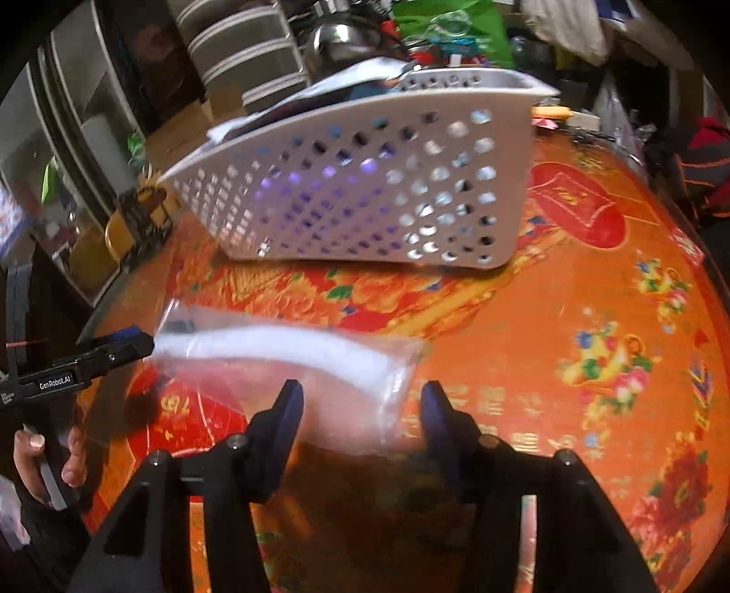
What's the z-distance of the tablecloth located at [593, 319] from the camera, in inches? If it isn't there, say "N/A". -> 5.3 inches
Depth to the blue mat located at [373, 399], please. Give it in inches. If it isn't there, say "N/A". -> N/A
